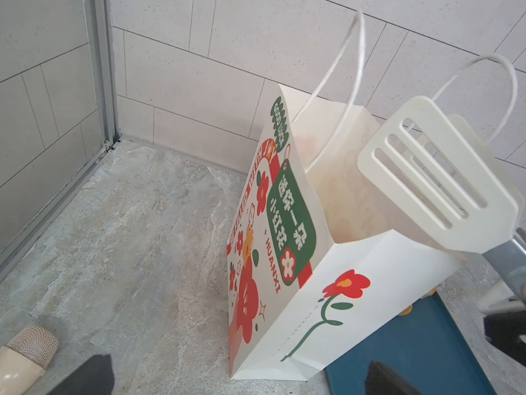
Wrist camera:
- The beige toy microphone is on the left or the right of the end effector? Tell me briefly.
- Confirmed: left.
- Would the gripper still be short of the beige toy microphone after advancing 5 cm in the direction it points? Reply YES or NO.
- YES
